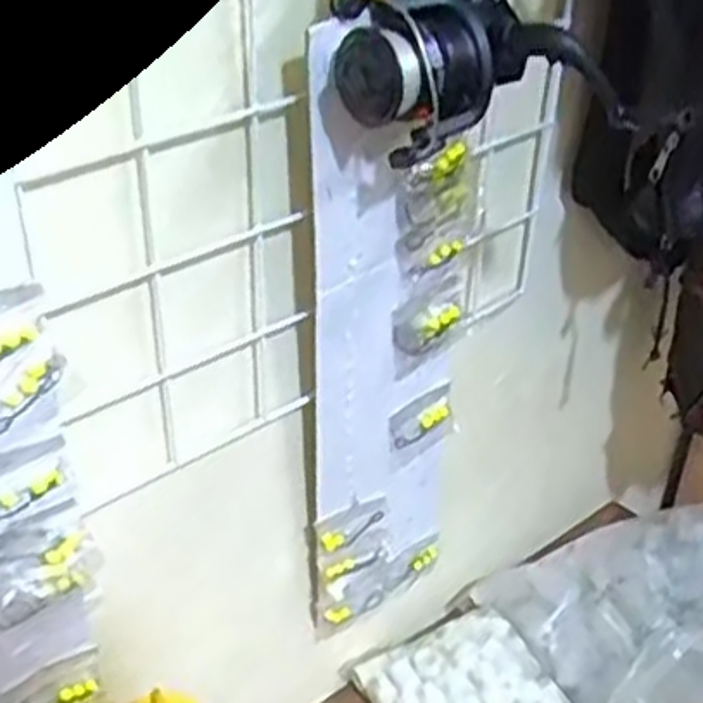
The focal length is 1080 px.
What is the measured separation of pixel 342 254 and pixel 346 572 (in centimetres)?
23.5

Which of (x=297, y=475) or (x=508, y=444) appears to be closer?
(x=297, y=475)

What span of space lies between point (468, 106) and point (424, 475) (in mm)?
271

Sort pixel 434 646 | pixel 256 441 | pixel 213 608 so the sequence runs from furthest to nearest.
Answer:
pixel 434 646, pixel 213 608, pixel 256 441

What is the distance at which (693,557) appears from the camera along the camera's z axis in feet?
2.739

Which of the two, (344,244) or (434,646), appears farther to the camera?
(434,646)

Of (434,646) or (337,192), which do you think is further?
(434,646)

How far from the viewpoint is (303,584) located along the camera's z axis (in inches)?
27.71

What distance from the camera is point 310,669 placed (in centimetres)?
75.4

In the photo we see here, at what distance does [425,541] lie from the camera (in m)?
0.737

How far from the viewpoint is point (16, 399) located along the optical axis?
43.4 cm

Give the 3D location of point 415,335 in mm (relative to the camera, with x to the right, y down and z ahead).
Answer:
(36, -8, 605)

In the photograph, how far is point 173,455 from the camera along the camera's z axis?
56.3cm

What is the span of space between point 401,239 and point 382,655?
1.141 feet

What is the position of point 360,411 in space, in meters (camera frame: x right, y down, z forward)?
(0.005, 0.035, 0.615)

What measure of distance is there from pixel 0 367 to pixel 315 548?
0.295 m

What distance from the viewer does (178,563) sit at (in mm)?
652

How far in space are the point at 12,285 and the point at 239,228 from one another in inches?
5.10

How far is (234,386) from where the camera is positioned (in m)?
0.579

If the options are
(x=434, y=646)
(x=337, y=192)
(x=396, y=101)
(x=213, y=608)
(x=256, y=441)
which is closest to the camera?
(x=396, y=101)

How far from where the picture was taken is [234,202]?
517 mm

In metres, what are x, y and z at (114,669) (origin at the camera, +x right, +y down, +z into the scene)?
(-0.149, 0.200, 0.671)

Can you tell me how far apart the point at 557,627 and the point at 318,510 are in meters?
0.240
